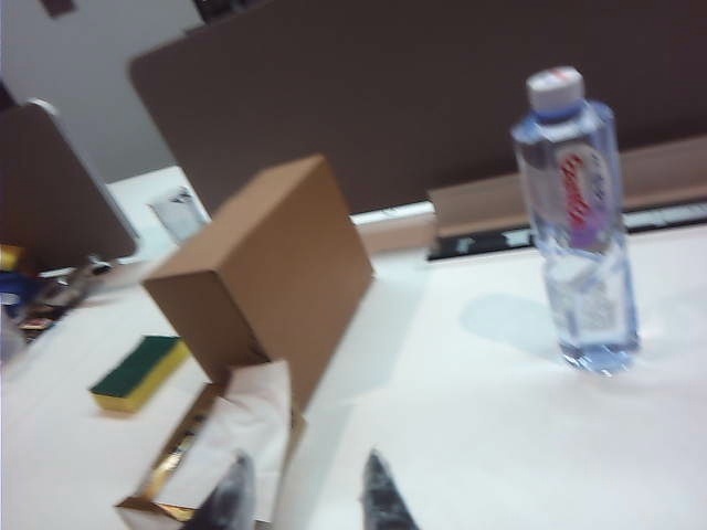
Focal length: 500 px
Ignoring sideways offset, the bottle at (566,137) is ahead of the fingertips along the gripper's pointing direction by 9.9 in.
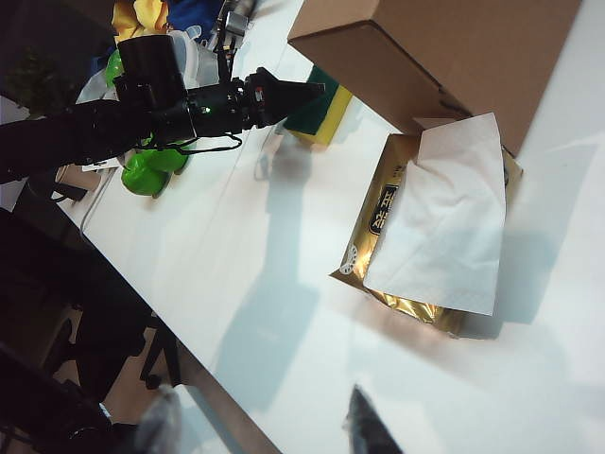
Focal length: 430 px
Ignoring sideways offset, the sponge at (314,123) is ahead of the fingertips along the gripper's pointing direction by 17.2 in.
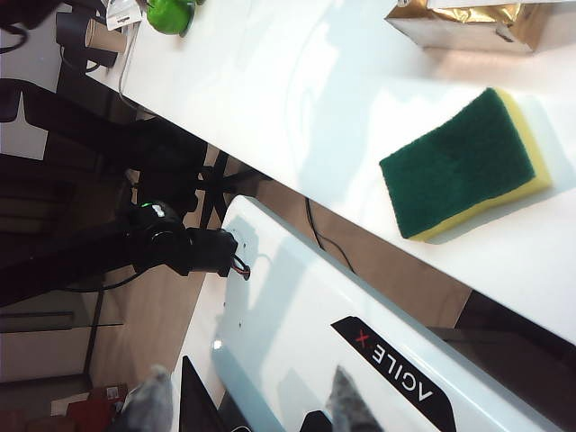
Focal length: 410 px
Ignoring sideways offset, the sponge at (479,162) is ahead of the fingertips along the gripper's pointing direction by 7.6 in.
